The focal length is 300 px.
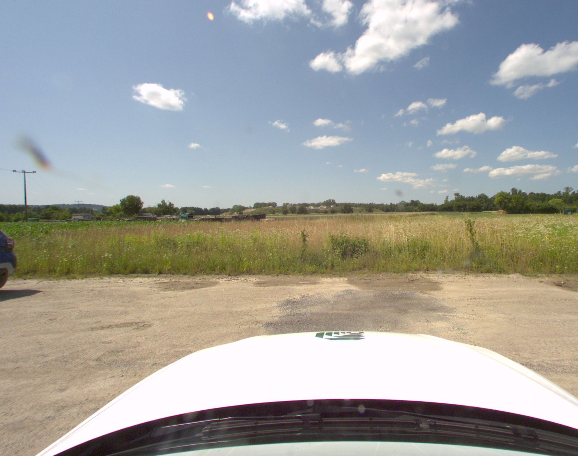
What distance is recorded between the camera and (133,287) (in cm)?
753

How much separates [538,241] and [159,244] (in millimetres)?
12749

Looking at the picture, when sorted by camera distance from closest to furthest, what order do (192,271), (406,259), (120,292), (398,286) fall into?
(398,286) → (120,292) → (406,259) → (192,271)

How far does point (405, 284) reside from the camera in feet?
21.0

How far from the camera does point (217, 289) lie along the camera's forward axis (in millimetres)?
6760

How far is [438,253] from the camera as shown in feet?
25.9

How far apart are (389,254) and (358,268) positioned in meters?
1.19

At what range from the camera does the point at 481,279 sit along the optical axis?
20.5ft

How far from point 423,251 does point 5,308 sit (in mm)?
9279

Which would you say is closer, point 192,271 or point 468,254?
point 468,254

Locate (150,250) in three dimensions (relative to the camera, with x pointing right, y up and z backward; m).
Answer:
(-4.30, -0.70, -10.32)

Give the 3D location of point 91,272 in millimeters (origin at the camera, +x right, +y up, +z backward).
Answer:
(-5509, -1228, -9549)

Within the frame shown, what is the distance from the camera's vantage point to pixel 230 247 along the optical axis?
30.8ft

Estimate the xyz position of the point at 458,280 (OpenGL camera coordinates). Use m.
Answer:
(3.95, -1.20, -6.40)

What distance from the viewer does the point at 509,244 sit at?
822 cm

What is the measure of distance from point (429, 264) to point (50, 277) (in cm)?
1032

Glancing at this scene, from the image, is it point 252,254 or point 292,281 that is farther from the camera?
point 252,254

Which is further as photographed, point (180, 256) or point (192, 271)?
point (180, 256)

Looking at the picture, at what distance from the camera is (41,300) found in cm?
654

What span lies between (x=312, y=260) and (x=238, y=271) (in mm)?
2081

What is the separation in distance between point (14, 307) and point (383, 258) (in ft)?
25.7

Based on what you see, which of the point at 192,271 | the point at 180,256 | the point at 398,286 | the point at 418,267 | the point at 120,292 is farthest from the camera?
the point at 180,256

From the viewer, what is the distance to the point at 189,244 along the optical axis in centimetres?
1132
